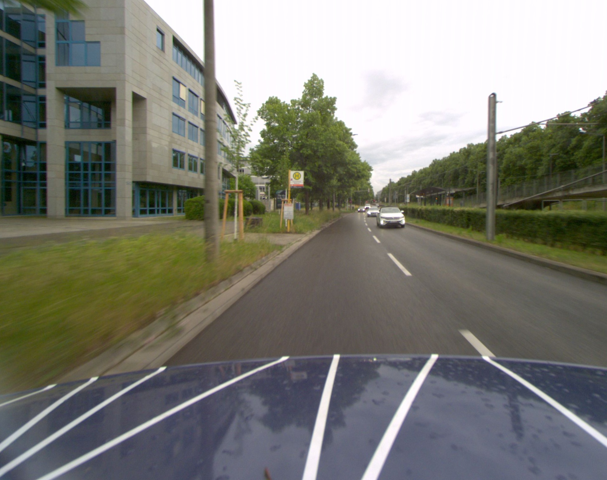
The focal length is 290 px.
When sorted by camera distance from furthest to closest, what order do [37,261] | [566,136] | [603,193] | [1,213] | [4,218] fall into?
1. [566,136]
2. [1,213]
3. [4,218]
4. [603,193]
5. [37,261]

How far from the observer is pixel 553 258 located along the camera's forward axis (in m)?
7.31

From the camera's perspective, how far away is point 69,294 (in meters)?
3.57

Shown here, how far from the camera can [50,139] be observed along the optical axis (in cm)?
2440

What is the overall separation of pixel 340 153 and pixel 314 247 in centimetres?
1266

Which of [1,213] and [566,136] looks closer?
[1,213]

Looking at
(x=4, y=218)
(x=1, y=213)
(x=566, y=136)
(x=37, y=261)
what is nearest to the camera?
(x=37, y=261)

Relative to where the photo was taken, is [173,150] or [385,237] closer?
[385,237]

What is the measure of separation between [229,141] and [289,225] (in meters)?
7.22

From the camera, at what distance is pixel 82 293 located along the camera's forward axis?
360 cm

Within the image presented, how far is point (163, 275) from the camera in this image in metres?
4.62

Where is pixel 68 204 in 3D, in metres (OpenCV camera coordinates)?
(-20.49, -3.29, 28.19)

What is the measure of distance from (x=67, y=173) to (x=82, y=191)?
582 centimetres

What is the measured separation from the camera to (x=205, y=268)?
5.97 meters

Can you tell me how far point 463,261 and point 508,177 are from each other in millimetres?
68698

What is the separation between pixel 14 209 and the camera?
28.6 m

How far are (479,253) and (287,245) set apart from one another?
23.9 ft

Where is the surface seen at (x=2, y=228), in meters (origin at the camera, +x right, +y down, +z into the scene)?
(-15.87, -0.75, 17.60)

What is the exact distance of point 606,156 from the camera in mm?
31814

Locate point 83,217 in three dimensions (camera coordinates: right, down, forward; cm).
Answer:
(-1841, -206, 2712)

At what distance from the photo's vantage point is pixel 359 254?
1036 cm

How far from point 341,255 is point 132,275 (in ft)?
23.0
